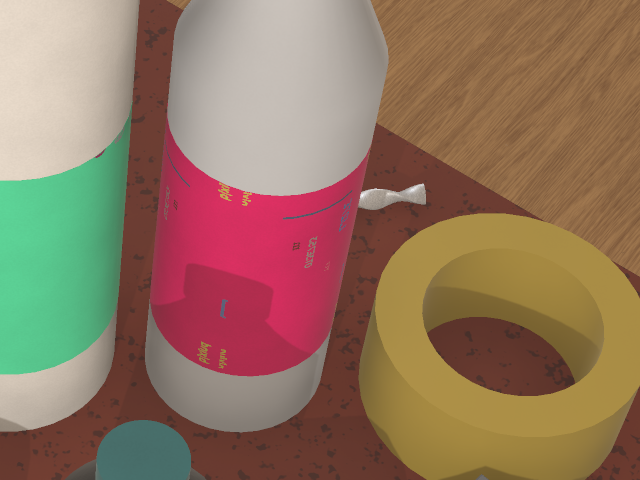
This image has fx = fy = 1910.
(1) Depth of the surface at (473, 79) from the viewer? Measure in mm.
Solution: 2025 mm
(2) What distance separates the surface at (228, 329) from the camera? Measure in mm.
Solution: 736 mm
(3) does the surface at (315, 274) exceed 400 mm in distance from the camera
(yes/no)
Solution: yes
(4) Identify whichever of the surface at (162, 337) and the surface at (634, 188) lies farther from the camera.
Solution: the surface at (634, 188)
